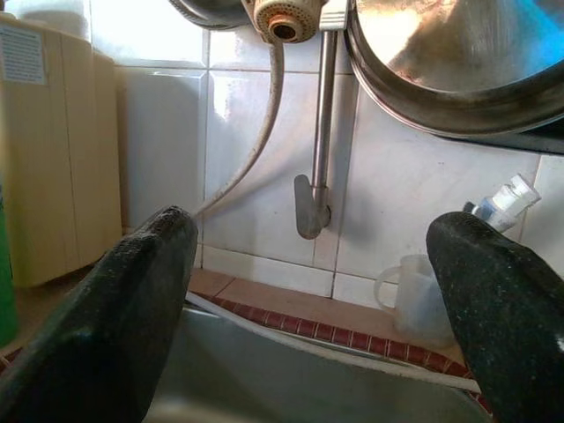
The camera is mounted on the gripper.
**Where along the depth axis is the faucet at pixel column 313, row 207, counting from the camera? Answer in a sentence.**
It's roughly 365 millimeters from the lens.

**From where this photo was taken, how far away is pixel column 285, row 374? Answer in a sentence.**
I'd say 390 millimeters.

**Of pixel column 469, row 309 and pixel column 352, row 14, which lies nearer to the camera? Answer in a sentence.**
Pixel column 469, row 309 is nearer.

**Is pixel column 426, row 113 out past 600 millimeters from the camera?**
no

**What is the distance between the camera and pixel column 271, row 245? Answer in a sentence.**
It's roughly 466 millimeters from the lens.

**Can you tell me whether pixel column 144, row 258 or pixel column 67, row 175 is closer to the camera? Answer in a sentence.**
That would be pixel column 144, row 258.

**need distance pixel column 144, row 258 to the faucet at pixel column 313, row 207
Tell me briefly.**
Just about 302 millimeters.

